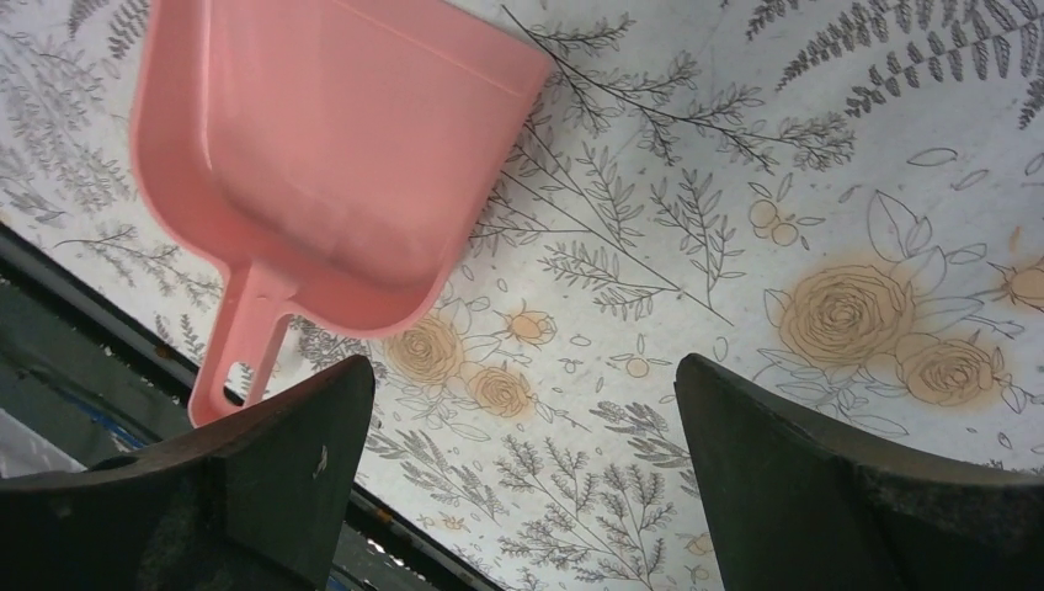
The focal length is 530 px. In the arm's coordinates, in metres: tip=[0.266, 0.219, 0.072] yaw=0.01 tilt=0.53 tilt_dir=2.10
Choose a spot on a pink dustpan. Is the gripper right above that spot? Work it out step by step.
Pink dustpan: pixel (331, 111)
Where the gripper would land: (575, 278)
Gap right in the picture: about -0.098 m
Gap up in the picture: about 0.061 m
Picture right, in the arm's axes = (cos(yaw), sin(yaw)) = (cos(0.01), sin(0.01)) = (1.000, 0.010)
Picture up, in the arm's axes = (-sin(yaw), cos(yaw)) = (-0.010, 1.000)
Move = gap right * picture right + gap up * picture up = -0.098 * (1.000, 0.010) + 0.061 * (-0.010, 1.000) = (-0.099, 0.060) m
Target = tip + move = (0.266, 0.219) + (-0.099, 0.060) = (0.167, 0.279) m
Distance to move = sqrt((-0.099)^2 + 0.060^2) = 0.116 m
Lined up (within 0.02 m)? 0.116 >= 0.02, so no
